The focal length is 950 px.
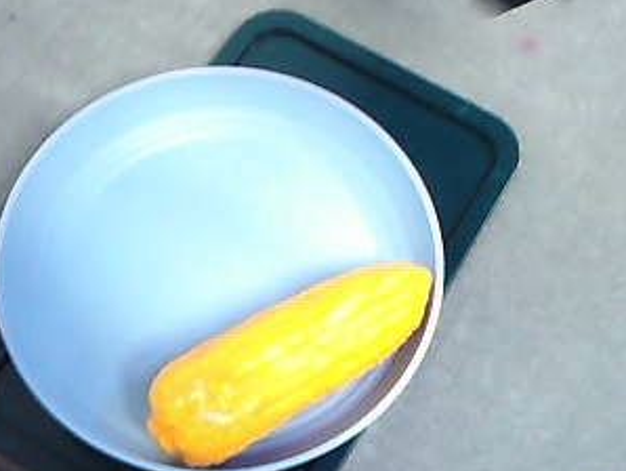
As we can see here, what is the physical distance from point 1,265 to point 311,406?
15.7cm

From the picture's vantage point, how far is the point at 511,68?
1.710 feet

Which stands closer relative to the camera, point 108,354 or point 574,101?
point 108,354

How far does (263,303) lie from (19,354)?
113mm

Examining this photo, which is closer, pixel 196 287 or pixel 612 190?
pixel 196 287

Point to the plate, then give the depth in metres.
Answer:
(185, 211), 0.476 metres

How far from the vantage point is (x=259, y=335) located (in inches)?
16.08

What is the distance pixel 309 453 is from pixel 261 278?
0.094 meters

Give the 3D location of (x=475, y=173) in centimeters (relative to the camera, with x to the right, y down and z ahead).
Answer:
(8.3, -3.2, 48.9)

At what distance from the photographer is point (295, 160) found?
1.605ft

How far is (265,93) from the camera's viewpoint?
1.593 ft

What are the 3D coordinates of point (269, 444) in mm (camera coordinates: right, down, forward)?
(-19, 93, 418)

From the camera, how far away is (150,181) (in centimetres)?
48.3

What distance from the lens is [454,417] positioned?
0.435 meters

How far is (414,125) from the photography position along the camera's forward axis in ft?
1.643

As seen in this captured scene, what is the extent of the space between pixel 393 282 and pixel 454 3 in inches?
7.70

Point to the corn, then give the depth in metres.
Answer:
[293, 364], 0.402 metres

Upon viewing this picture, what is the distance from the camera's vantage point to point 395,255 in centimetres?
46.1

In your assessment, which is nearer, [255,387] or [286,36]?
[255,387]
